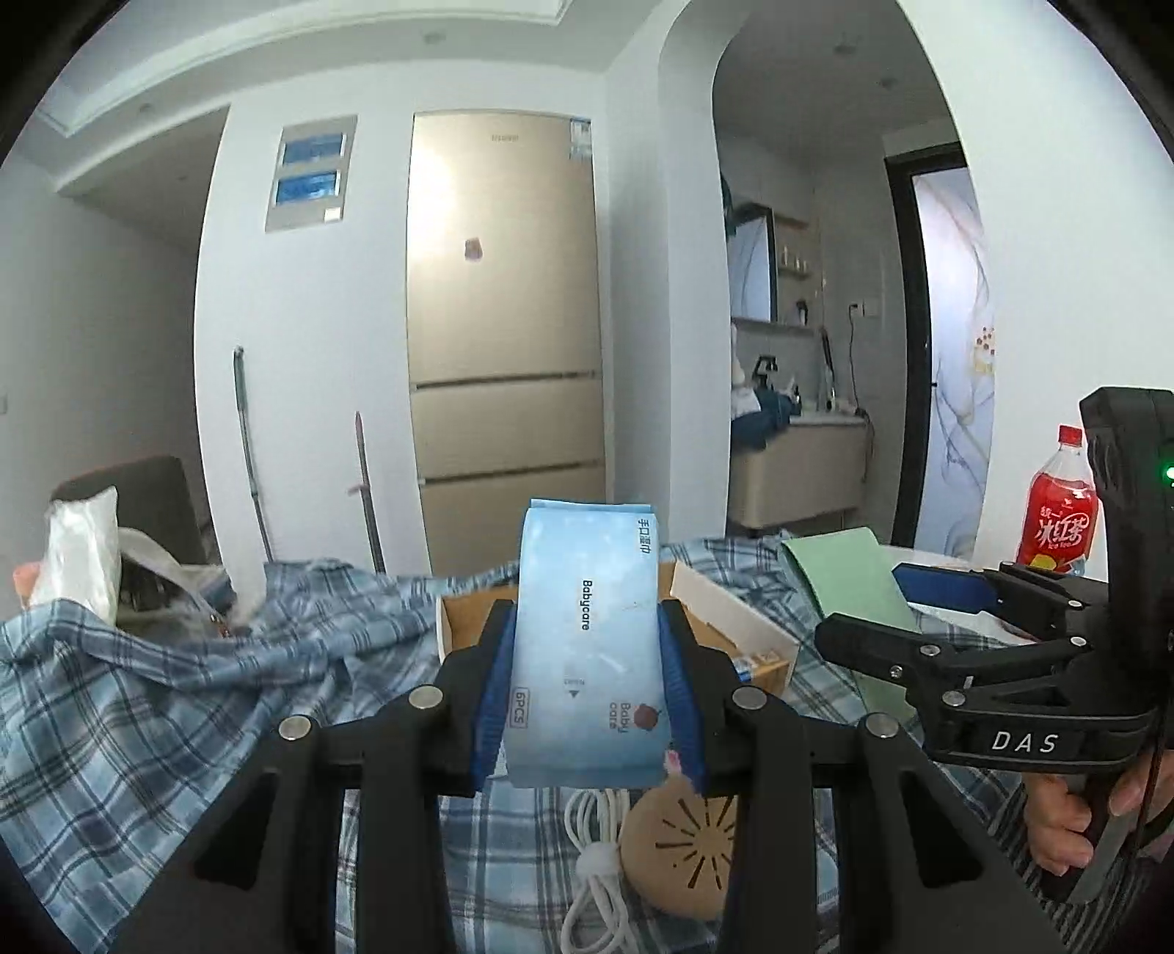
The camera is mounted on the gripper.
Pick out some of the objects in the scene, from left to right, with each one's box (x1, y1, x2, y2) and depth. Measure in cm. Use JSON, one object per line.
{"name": "beige refrigerator", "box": [407, 112, 605, 575], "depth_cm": 111.3}
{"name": "cardboard box", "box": [436, 562, 799, 696], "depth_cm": 26.2}
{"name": "white coiled cable", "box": [560, 790, 636, 954], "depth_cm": 14.8}
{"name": "round wooden object", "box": [620, 775, 737, 921], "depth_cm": 15.5}
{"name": "bathroom mirror", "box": [726, 203, 779, 322], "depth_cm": 194.7}

